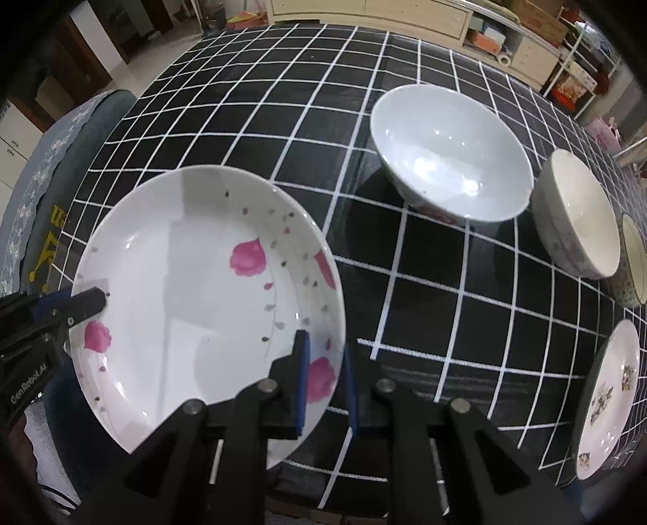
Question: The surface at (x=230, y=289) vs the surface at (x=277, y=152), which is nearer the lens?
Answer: surface at (x=230, y=289)

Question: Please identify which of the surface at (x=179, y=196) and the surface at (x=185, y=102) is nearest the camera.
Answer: surface at (x=179, y=196)

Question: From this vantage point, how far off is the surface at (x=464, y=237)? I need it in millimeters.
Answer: 139

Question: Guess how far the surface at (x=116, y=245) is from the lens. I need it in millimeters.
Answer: 127

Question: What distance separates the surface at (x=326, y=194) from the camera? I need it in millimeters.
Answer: 147

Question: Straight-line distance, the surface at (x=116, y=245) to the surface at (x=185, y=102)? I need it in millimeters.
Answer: 168

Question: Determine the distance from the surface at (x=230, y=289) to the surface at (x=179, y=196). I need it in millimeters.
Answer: 69

